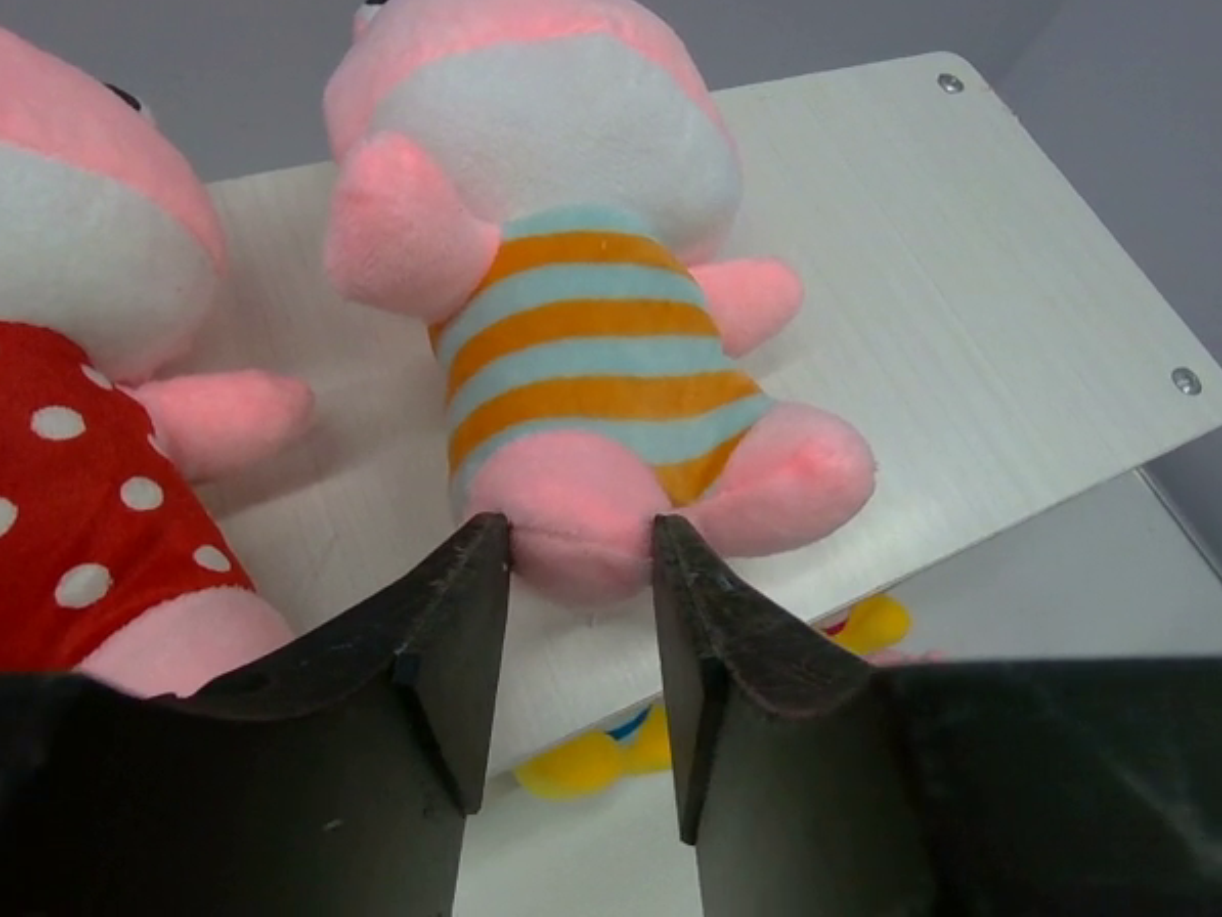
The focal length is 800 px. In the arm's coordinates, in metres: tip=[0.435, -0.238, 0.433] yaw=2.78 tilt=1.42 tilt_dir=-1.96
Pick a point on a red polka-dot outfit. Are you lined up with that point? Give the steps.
Red polka-dot outfit: pixel (80, 529)
Where the gripper would land, going straight down: (579, 526)
Offset right in the image ≈ -0.088 m
Offset up in the image ≈ -0.004 m
Image right, in the arm's axes = (cos(yaw), sin(yaw)) = (cos(2.78), sin(2.78)) = (-0.935, 0.354)
Image up, in the arm's axes = (-sin(yaw), cos(yaw)) = (-0.354, -0.935)
Move = offset right · image right + offset up · image up = -0.088 · (-0.935, 0.354) + (-0.004) · (-0.354, -0.935) = (0.084, -0.027) m
Goal = tip + move = (0.435, -0.238) + (0.084, -0.027) = (0.519, -0.265) m
Length of the move = √(0.084² + (-0.027)²) = 0.088 m
Lined up (within 0.02 m)? 0.088 ≥ 0.02, so no
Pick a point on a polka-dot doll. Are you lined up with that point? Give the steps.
Polka-dot doll: pixel (95, 568)
Where the gripper would land, going straight down: (579, 526)
Offset right in the image ≈ -0.085 m
Offset up in the image ≈ -0.010 m
Image right, in the arm's axes = (cos(yaw), sin(yaw)) = (cos(2.78), sin(2.78)) = (-0.935, 0.354)
Image up, in the arm's axes = (-sin(yaw), cos(yaw)) = (-0.354, -0.935)
Move = offset right · image right + offset up · image up = -0.085 · (-0.935, 0.354) + (-0.010) · (-0.354, -0.935) = (0.083, -0.021) m
Goal = tip + move = (0.435, -0.238) + (0.083, -0.021) = (0.518, -0.259) m
Length of the move = √(0.083² + (-0.021)²) = 0.086 m
Lined up (within 0.02 m)? 0.086 ≥ 0.02, so no
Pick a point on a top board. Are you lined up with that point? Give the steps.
Top board: pixel (1008, 363)
Where the gripper would land, going straight down: (579, 526)
Offset right in the image ≈ 0.162 m
Offset up in the image ≈ 0.104 m
Image right, in the arm's axes = (cos(yaw), sin(yaw)) = (cos(2.78), sin(2.78)) = (-0.935, 0.354)
Image up, in the arm's axes = (-sin(yaw), cos(yaw)) = (-0.354, -0.935)
Move = offset right · image right + offset up · image up = 0.162 · (-0.935, 0.354) + 0.104 · (-0.354, -0.935) = (-0.188, -0.040) m
Goal = tip + move = (0.435, -0.238) + (-0.188, -0.040) = (0.247, -0.278) m
Length of the move = √((-0.188)² + (-0.040)²) = 0.192 m
Lined up (within 0.02 m)? 0.192 ≥ 0.02, so no
